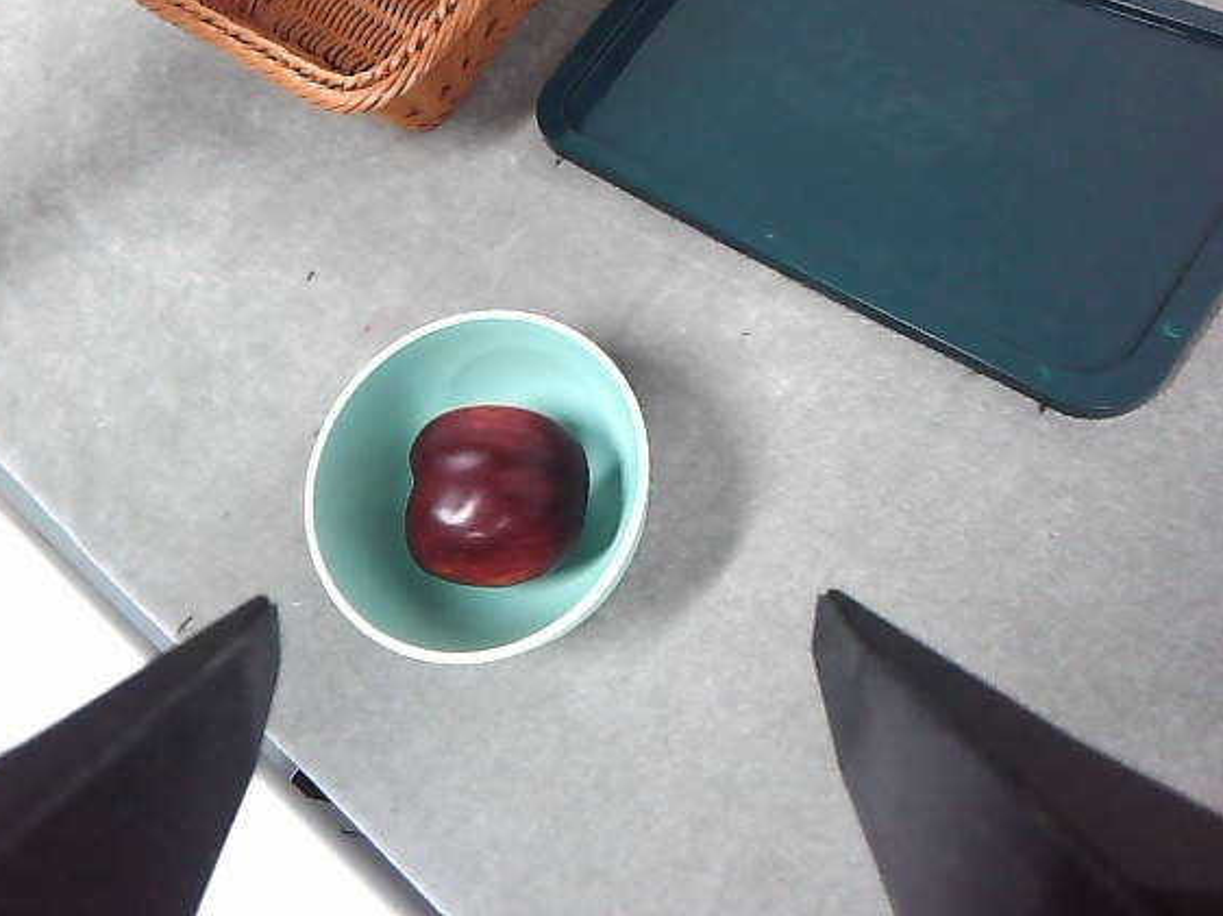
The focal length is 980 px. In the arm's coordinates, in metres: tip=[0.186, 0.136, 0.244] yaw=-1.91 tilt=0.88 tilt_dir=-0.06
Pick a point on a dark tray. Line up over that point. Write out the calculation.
Dark tray: at (960, 131)
Spot straight below the gripper: (766, 782)
Gap right in the image ~ 0.095 m
Gap up in the image ~ 0.227 m
Image right, in the arm's axes = (cos(yaw), sin(yaw)) = (cos(-1.91), sin(-1.91)) = (-0.333, -0.943)
Image up, in the arm's axes = (-sin(yaw), cos(yaw)) = (0.943, -0.333)
Move = gap right * image right + gap up * image up = 0.095 * (-0.333, -0.943) + 0.227 * (0.943, -0.333) = (0.182, -0.165) m
New position = tip + move = (0.186, 0.136) + (0.182, -0.165) = (0.368, -0.029) m
Distance to move = sqrt(0.182**2 + (-0.165)**2) = 0.246 m
Lined up to begin with (within 0.02 m)? 0.246 >= 0.02, so no
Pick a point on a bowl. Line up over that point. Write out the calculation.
Bowl: at (488, 355)
Spot straight below the gripper: (766, 782)
Gap right in the image ~ -0.083 m
Gap up in the image ~ 0.146 m
Image right, in the arm's axes = (cos(yaw), sin(yaw)) = (cos(-1.91), sin(-1.91)) = (-0.333, -0.943)
Image up, in the arm's axes = (-sin(yaw), cos(yaw)) = (0.943, -0.333)
Move = gap right * image right + gap up * image up = -0.083 * (-0.333, -0.943) + 0.146 * (0.943, -0.333) = (0.165, 0.030) m
New position = tip + move = (0.186, 0.136) + (0.165, 0.030) = (0.351, 0.166) m
Distance to move = sqrt(0.165**2 + 0.030**2) = 0.168 m
Lined up to begin with (within 0.02 m)? 0.168 >= 0.02, so no
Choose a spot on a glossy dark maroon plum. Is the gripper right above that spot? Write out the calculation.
Glossy dark maroon plum: at (497, 503)
Spot straight below the gripper: (766, 782)
Gap right in the image ~ -0.072 m
Gap up in the image ~ 0.080 m
Image right, in the arm's axes = (cos(yaw), sin(yaw)) = (cos(-1.91), sin(-1.91)) = (-0.333, -0.943)
Image up, in the arm's axes = (-sin(yaw), cos(yaw)) = (0.943, -0.333)
Move = gap right * image right + gap up * image up = -0.072 * (-0.333, -0.943) + 0.080 * (0.943, -0.333) = (0.099, 0.041) m
New position = tip + move = (0.186, 0.136) + (0.099, 0.041) = (0.285, 0.177) m
Distance to move = sqrt(0.099**2 + 0.041**2) = 0.107 m
Lined up (within 0.02 m)? 0.107 >= 0.02, so no
